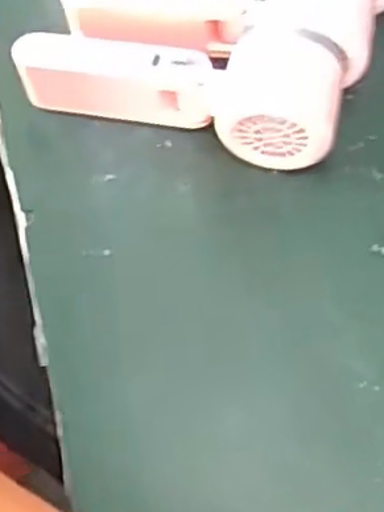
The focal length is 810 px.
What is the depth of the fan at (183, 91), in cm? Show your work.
Edges: (14, 66), (340, 108)
Actual span ≈ 17.0 cm
Span in the image = sqrt((340 - 14)^2 + (108 - 66)^2) = 329 px
Depth = focal length * actual span / span in the image = 810 * 17.0 / 329 = 41.9 cm
